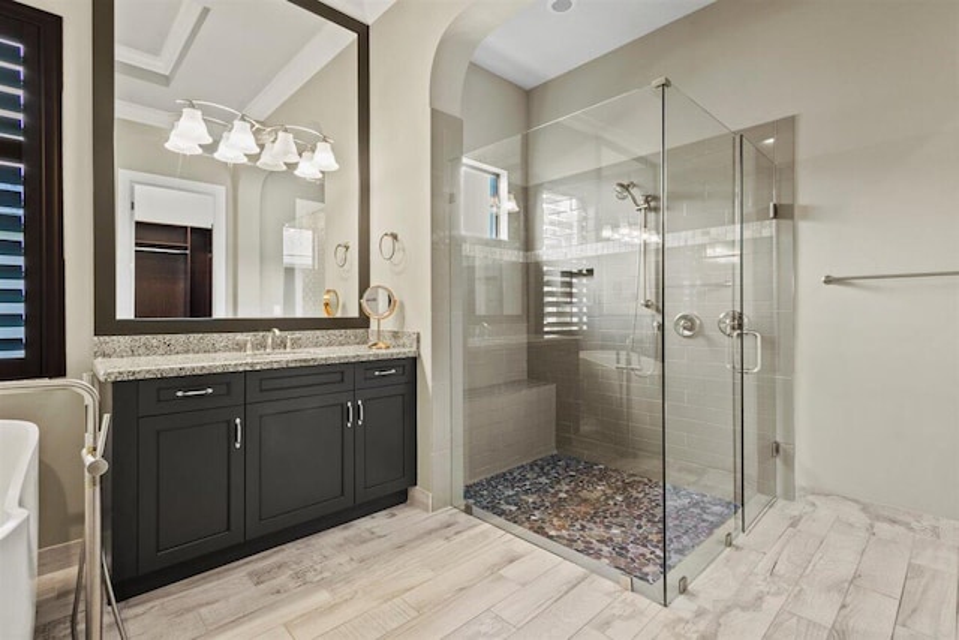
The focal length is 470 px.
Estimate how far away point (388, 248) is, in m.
2.942
